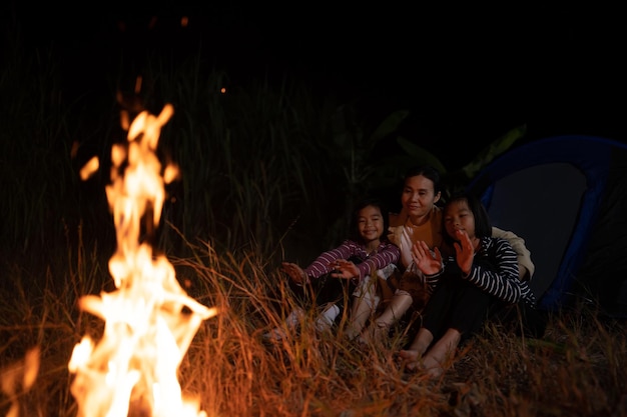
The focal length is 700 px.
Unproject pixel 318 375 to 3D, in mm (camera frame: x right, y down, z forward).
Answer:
(17, 614, 2584)

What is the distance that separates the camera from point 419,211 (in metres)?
3.83

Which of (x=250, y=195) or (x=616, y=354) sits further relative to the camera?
(x=250, y=195)

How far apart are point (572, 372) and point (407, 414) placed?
586 mm

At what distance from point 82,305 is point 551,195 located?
286 cm

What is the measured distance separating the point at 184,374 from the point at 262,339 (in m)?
0.57

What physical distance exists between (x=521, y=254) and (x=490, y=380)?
1.15 m

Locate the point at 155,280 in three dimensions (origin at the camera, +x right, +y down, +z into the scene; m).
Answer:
(-0.61, 0.28, 2.72)

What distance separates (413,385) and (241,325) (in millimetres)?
811

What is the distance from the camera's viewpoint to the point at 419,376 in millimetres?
2736

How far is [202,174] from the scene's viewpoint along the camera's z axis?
15.6ft

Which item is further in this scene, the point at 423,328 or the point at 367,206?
the point at 367,206

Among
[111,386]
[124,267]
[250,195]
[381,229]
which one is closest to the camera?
[111,386]

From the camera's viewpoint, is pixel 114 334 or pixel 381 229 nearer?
pixel 114 334

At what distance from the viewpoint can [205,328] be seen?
122 inches

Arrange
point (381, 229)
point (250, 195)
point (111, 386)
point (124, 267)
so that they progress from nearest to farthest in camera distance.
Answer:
point (111, 386)
point (124, 267)
point (381, 229)
point (250, 195)

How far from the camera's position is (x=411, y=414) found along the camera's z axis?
2.44 metres

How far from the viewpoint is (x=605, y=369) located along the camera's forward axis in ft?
9.05

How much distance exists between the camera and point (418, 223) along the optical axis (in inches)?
153

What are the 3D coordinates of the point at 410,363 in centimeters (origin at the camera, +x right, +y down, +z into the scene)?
(39, 63, 287)

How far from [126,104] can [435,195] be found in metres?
2.37

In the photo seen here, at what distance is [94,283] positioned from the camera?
3744mm

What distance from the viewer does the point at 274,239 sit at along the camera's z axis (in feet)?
16.8
